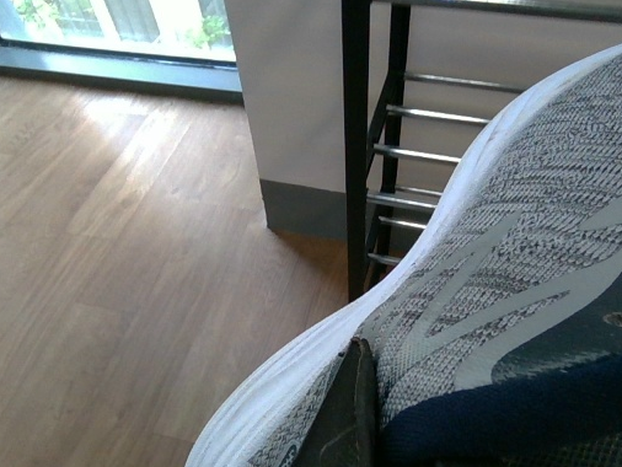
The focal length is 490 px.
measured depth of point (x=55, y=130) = 1.104 metres
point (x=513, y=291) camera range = 0.085 metres
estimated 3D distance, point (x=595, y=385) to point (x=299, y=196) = 0.624 metres
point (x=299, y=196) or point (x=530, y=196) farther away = Point (x=299, y=196)
